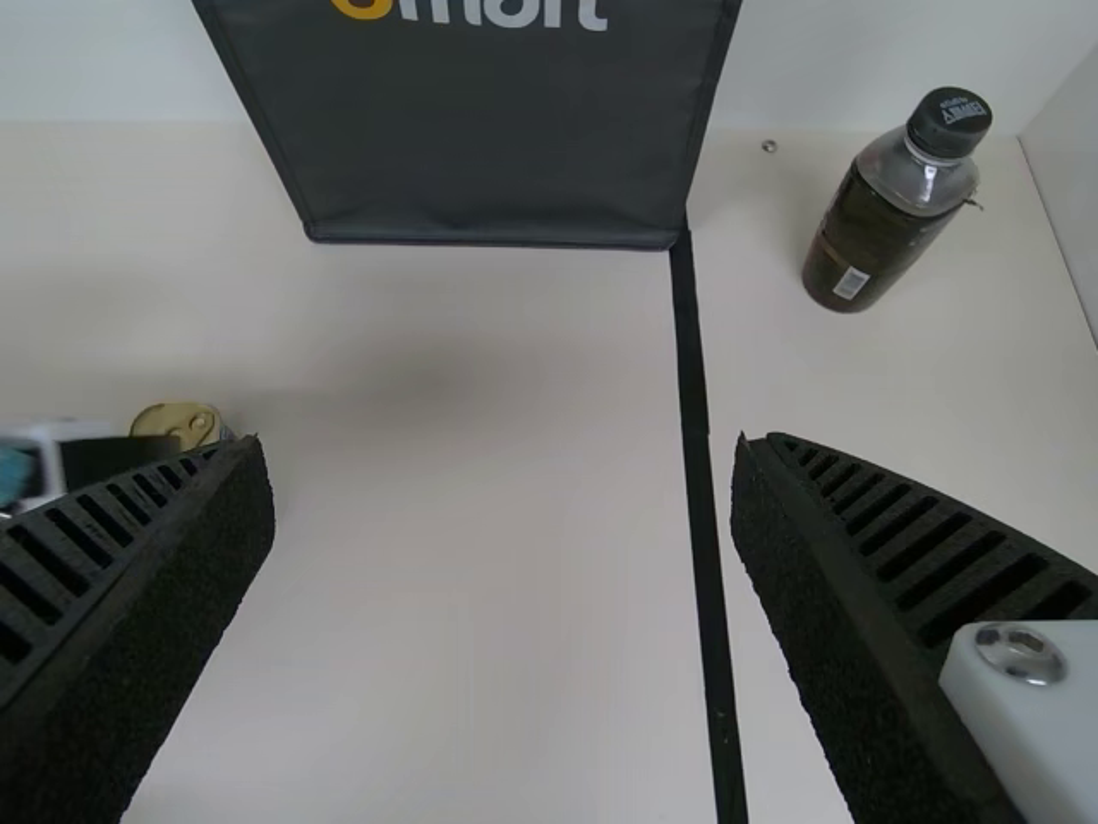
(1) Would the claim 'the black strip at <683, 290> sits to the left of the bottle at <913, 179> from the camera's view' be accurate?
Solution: yes
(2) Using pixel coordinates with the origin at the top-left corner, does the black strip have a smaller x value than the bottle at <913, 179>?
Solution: yes
